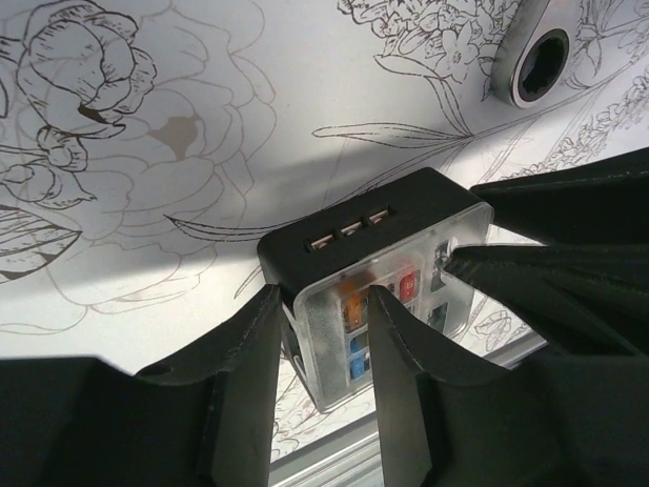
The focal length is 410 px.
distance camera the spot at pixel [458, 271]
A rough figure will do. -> Roughly 16 cm
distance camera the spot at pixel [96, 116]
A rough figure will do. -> Roughly 11 cm
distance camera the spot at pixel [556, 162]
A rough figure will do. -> Roughly 24 cm
